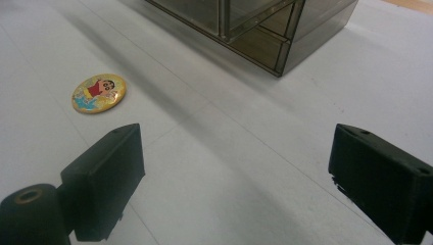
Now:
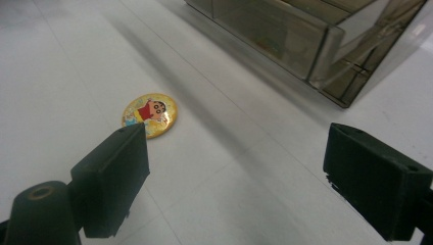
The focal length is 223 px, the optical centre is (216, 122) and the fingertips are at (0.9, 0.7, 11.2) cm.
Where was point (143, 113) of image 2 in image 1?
[93, 91]
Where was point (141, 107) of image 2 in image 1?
[91, 86]
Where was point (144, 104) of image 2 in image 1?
[94, 83]
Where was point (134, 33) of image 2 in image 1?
[87, 24]
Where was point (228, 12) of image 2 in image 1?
out of view
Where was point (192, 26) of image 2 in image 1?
[144, 16]
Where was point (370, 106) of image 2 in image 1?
[301, 75]
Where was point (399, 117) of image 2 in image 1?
[325, 82]
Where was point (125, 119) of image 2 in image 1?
[74, 98]
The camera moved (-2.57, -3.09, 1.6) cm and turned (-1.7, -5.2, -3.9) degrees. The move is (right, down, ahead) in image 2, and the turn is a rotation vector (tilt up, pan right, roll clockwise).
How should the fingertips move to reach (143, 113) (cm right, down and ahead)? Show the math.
In image 1: (93, 91)
Lens distortion: small
Corrected for the turn = (93, 91) rotated by (1.7, 5.2, 3.9) degrees = (120, 78)
Disparity in y = 78 − 113 = -35 px
Pixels from centre = 78 − 122 = -44 px
Depth = (focal length × move down − pixels from centre × move ahead) / disparity = (223 × (-3.09) − (-44) × 1.6) / (-35) = (-689.07 − (-70.4)) / (-35) = -618.67 / (-35) = 17.7 cm
Right of the camera = (x − centre x) × depth / focal length = (143 − 216) × 17.7 / 223 = -5.8 cm
Down from the camera = (y − centre y) × depth / focal length = (113 − 122) × 17.7 / 223 = -0.7 cm
From the fingertips = (right, down, depth) − fingertips = (-5.8, -0.7, 17.7) − (0.9, 0.7, 11.2) = (-6.7, -1.4, 6.5) cm
Would closing now pinch that exact spot? no
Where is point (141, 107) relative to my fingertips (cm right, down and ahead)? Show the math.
In image 1: (91, 86)
Lens distortion: small
Corrected for the turn = (91, 86) rotated by (1.7, 5.2, 3.9) degrees = (119, 73)
Disparity in y = 73 − 107 = -34 px
Pixels from centre = 73 − 122 = -49 px
Depth = (focal length × move down − pixels from centre × move ahead) / disparity = (223 × (-3.09) − (-49) × 1.6) / (-34) = (-689.07 − (-78.4)) / (-34) = -610.67 / (-34) = 18.0 cm
Right of the camera = (x − centre x) × depth / focal length = (141 − 216) × 18.0 / 223 = -6.1 cm
Down from the camera = (y − centre y) × depth / focal length = (107 − 122) × 18.0 / 223 = -1.2 cm
From the fingertips = (right, down, depth) − fingertips = (-6.1, -1.2, 18.0) − (0.9, 0.7, 11.2) = (-7.0, -1.9, 6.8) cm
Would closing now pinch that exact spot? no
